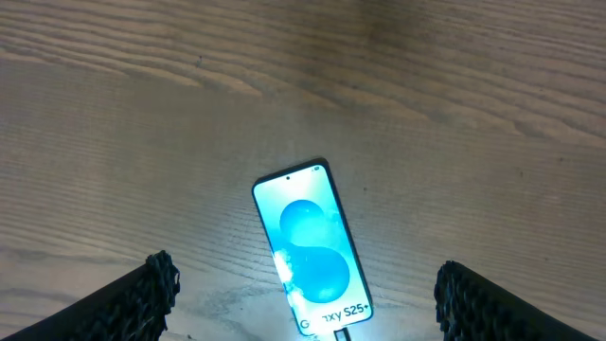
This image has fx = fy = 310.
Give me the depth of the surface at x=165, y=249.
31 cm

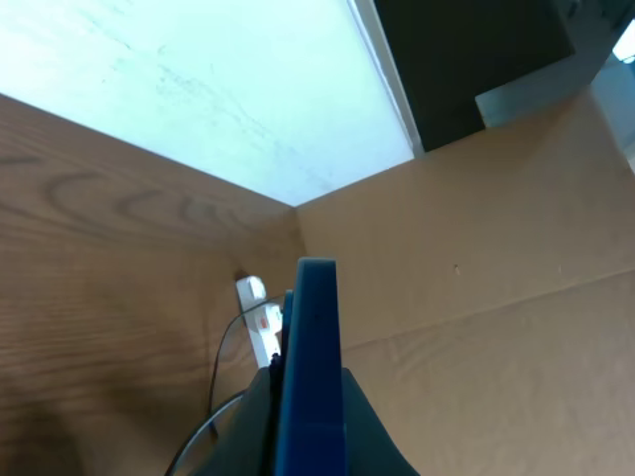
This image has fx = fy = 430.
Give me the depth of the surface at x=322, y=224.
118 cm

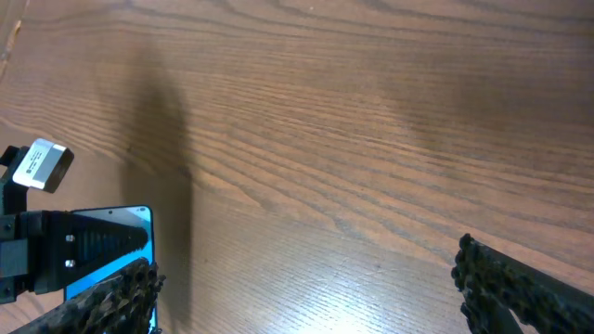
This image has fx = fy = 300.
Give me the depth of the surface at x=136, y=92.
43 cm

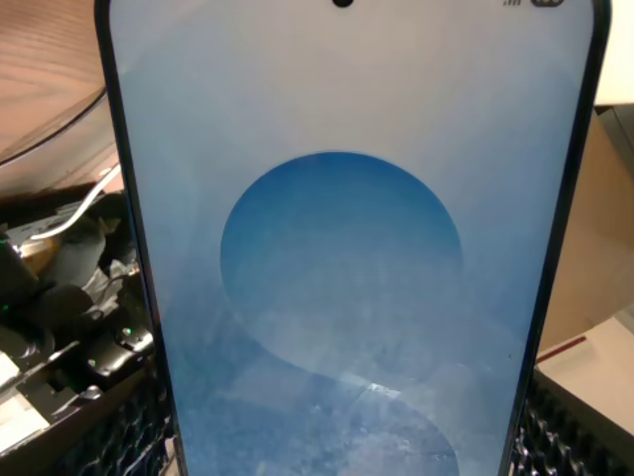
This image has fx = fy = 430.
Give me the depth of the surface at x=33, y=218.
50 cm

